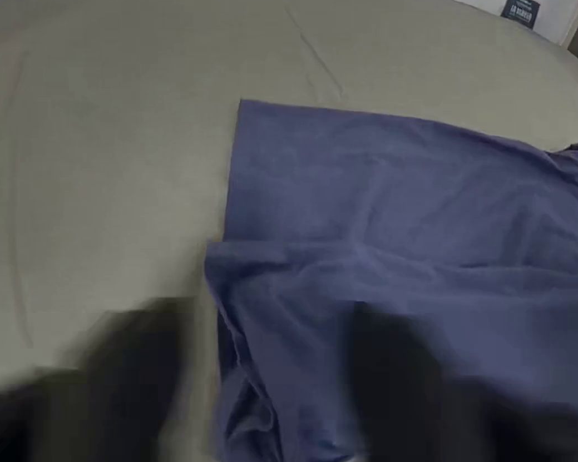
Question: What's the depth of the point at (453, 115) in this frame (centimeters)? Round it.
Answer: 36 cm

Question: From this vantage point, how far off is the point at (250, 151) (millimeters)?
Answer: 276 mm

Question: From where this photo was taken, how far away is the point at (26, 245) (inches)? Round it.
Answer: 8 in

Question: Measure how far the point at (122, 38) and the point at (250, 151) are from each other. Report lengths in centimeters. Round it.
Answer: 30 cm

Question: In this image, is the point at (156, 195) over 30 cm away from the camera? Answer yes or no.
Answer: no

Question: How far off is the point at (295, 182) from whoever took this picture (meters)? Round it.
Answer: 0.24 m

